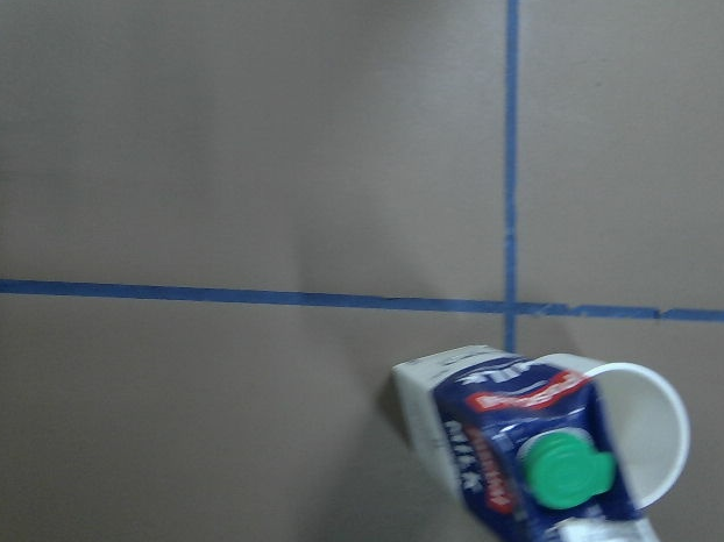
<question>Can you estimate how far the spot at pixel (198, 416) is from the spot at pixel (515, 247) (centimetres)?</question>
<answer>about 27.5 cm</answer>
<question>From this vantage point, how far off is the spot at pixel (198, 416) (centimetres)?</question>
<answer>about 39.7 cm</answer>
<question>Checking: how far is the spot at pixel (58, 44) from my camera right now (centimetres)?</question>
<answer>about 39.4 cm</answer>
<question>Give me the depth of the spot at pixel (15, 371). Measure in centimetres.</question>
<answer>about 38.4 cm</answer>
<question>Tell me the distance from the viewpoint to the spot at pixel (203, 280). Measure in centimetres.</question>
<answer>about 40.1 cm</answer>
<question>I want to know how far the spot at pixel (359, 346) is from the camera. Measure in centimetres.</question>
<answer>about 41.4 cm</answer>
